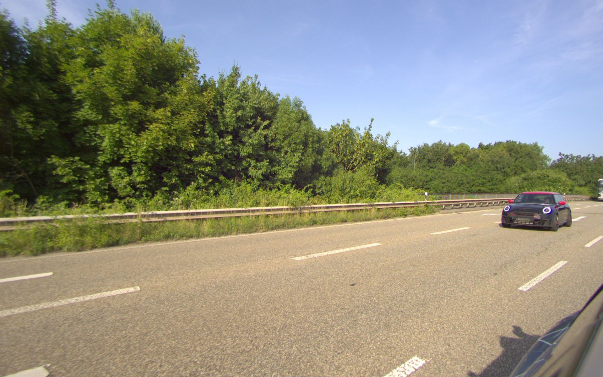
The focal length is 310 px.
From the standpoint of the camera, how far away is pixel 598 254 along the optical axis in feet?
22.8

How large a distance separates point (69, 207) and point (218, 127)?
623 centimetres

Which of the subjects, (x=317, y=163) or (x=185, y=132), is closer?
(x=185, y=132)

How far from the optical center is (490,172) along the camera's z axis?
77.5 metres

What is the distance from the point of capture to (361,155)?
20.1 meters

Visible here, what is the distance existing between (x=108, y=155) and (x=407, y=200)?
14.2 m

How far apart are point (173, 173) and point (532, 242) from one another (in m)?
11.4

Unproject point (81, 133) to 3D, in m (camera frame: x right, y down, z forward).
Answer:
(-7.24, -1.66, 10.44)

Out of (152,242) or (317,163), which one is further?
(317,163)

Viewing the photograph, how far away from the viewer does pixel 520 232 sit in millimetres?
10395

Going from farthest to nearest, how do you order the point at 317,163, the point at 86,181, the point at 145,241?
the point at 317,163
the point at 86,181
the point at 145,241

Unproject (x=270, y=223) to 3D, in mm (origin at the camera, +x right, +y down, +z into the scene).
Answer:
(-941, 1290, 10765)

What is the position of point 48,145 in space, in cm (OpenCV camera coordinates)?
(-784, -119, 983)

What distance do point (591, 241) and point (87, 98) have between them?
15.5 metres

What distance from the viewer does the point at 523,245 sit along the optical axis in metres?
8.00

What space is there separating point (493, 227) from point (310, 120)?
949cm

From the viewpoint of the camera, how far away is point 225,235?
942 centimetres

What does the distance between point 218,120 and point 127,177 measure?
428 centimetres

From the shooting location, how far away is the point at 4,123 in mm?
8691

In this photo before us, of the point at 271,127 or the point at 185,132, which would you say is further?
the point at 271,127

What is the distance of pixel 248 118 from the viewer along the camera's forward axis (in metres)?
15.8

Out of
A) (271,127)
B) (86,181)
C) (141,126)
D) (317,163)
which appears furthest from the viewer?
(317,163)

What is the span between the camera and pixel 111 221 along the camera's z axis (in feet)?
25.6
